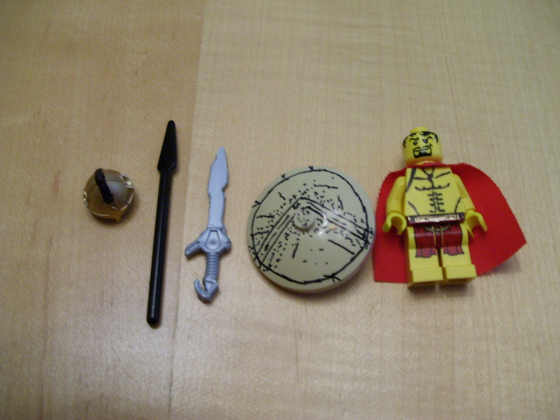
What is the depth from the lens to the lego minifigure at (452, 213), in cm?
14.8
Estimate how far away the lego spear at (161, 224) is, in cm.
15.6
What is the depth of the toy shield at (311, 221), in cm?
14.5
